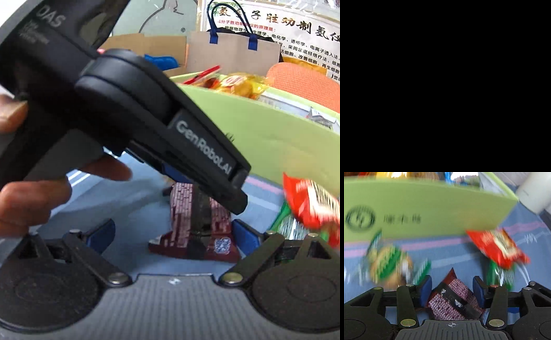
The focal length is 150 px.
Find the distance between the dark purple snack packet located at (451,303) and the camera.
roughly 5.2 inches
Compute the depth of point (390,203) in camera coordinates.
roughly 5.5 inches
Tell me which of point (518,282) and point (525,191) sits nearer to the lens.
point (518,282)
Is the distance from the camera to point (417,237) smaller than the distance from the camera to point (518,238)? Return a boolean.
true
